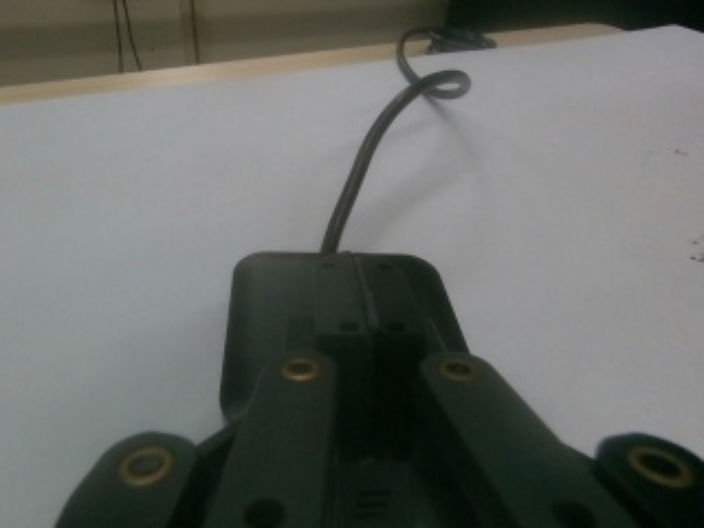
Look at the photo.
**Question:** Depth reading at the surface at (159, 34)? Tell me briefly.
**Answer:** Somewhere near 1295 millimetres.

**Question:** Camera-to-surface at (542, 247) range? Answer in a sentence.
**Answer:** The surface at (542, 247) sits about 259 millimetres away.

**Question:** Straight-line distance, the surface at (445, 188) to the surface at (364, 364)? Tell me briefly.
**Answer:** approx 227 millimetres

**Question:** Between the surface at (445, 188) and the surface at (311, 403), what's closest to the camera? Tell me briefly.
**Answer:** Should be the surface at (311, 403).

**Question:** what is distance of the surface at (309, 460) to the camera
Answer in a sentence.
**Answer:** The surface at (309, 460) sits about 56 millimetres away.

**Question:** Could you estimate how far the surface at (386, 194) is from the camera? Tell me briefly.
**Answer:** About 282 millimetres.

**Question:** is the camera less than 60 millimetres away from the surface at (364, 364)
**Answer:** No.

